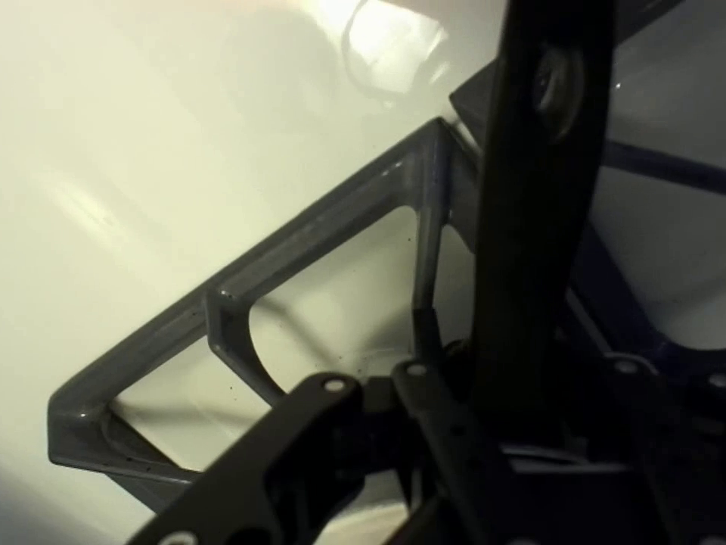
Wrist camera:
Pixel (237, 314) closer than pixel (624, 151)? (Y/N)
N

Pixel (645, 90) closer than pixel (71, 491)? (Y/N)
Y

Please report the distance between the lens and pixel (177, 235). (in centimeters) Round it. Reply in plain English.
Measured from the camera, pixel (177, 235) is 22 cm away.

